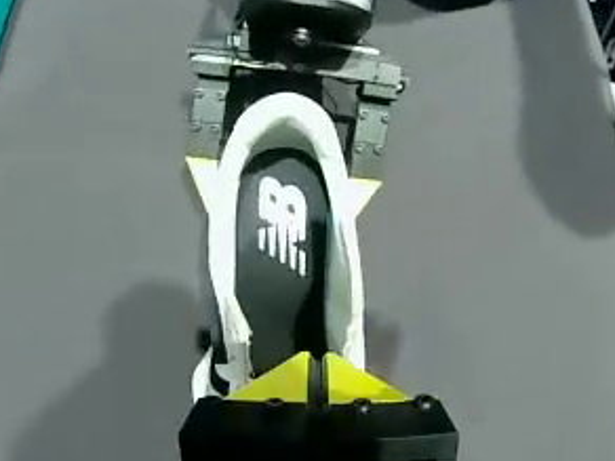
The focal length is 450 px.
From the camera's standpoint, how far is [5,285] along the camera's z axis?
11.14 inches

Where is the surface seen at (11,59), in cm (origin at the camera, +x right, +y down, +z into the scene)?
(-26.0, -14.0, 30.4)

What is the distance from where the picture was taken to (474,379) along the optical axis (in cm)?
31.9

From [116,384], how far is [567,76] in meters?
0.482

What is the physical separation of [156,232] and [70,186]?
3.08 inches

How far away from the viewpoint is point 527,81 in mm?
363

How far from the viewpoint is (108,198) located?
303 millimetres

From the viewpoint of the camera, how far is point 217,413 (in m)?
0.088

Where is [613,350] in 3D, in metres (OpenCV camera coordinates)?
(0.285, 0.121, 0.338)

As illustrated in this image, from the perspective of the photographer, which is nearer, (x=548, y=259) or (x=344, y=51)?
(x=344, y=51)

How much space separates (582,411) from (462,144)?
26.9 cm

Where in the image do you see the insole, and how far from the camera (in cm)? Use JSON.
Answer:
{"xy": [285, 228], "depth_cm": 27.6}

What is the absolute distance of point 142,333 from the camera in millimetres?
294

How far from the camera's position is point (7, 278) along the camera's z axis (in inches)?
11.18

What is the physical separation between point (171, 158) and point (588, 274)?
1.200ft

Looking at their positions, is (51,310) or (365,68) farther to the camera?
(51,310)

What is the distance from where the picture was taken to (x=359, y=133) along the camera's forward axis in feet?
0.870

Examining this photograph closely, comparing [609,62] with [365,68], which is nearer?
[365,68]
